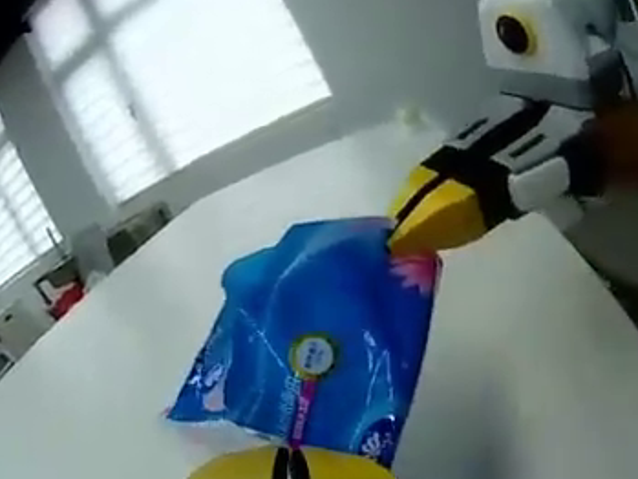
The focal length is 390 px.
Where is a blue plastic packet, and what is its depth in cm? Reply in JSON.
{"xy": [313, 351], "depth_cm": 15.0}
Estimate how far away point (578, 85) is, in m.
0.138
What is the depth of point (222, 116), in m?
2.118
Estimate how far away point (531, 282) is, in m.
0.284
